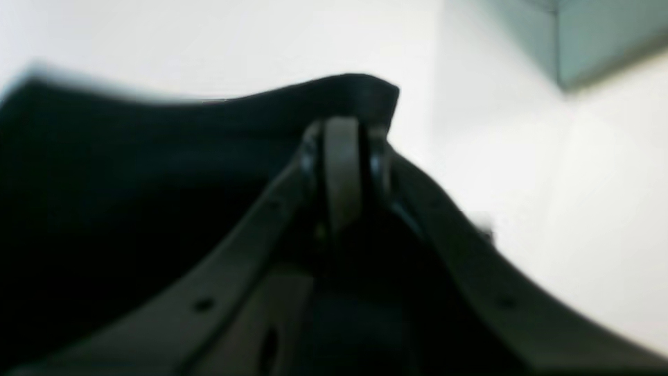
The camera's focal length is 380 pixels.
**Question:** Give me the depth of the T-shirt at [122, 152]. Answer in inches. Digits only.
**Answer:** 7.6

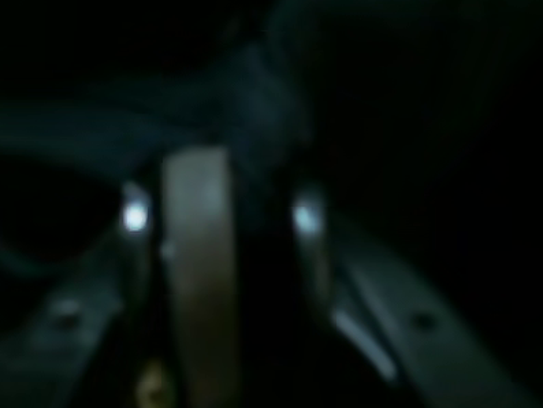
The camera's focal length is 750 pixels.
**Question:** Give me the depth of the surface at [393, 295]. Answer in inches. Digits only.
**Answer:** 3.5

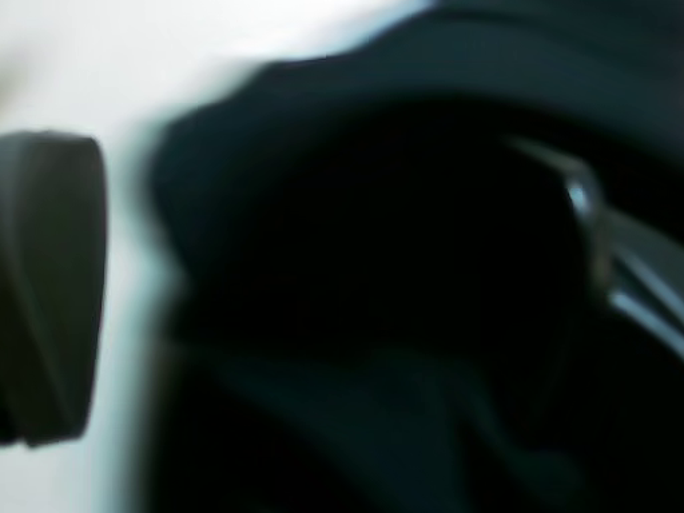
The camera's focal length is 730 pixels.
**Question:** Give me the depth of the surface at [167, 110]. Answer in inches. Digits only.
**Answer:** 10.1

